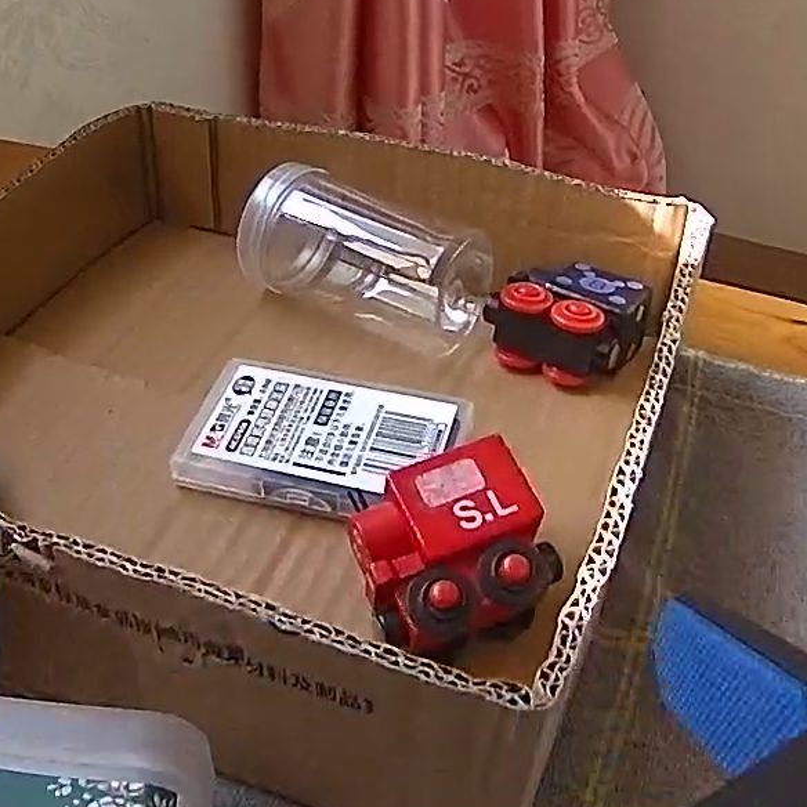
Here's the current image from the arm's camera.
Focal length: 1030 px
Which way, left or right, should the red toy train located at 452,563 be dragged across the image to reach the cardboard box located at 69,319?
Left.
Against the red toy train, is the cardboard box located at 69,319 down or up in the picture?
Up.
Does the red toy train measure wider than 0.1 m? Yes or no?
No.
